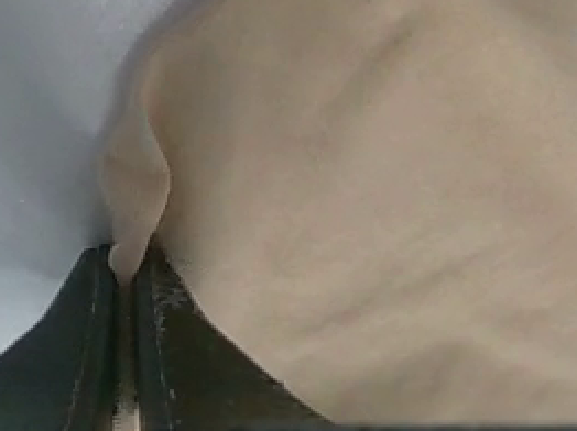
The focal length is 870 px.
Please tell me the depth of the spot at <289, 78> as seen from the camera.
5.4 in.

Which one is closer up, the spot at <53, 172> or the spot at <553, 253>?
The spot at <53, 172>.

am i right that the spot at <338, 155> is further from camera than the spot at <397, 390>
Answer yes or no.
No.

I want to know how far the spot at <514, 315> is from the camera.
7.3 in.

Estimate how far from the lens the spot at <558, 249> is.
7.0 in.

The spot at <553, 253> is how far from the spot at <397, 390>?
1.6 in.

